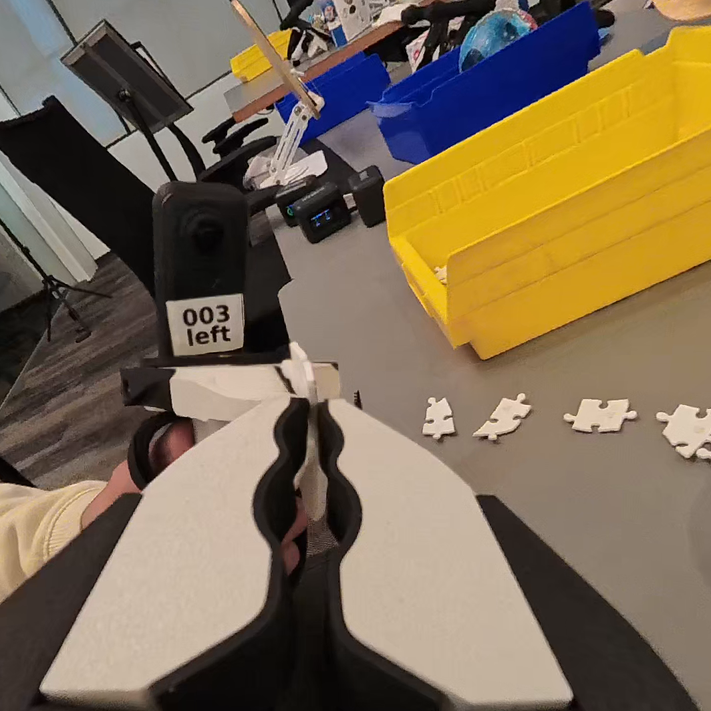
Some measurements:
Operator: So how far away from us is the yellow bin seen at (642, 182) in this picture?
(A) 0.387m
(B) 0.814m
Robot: A
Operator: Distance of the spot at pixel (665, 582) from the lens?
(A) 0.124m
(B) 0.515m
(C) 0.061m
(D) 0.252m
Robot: D
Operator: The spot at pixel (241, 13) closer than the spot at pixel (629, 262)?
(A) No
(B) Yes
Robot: A
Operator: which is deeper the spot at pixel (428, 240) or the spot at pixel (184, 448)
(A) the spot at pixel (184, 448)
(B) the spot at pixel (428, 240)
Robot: B
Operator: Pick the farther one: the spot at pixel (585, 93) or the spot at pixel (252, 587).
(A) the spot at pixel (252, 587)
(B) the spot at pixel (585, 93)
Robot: B
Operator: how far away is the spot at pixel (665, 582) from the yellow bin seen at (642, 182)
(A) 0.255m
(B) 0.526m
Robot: A
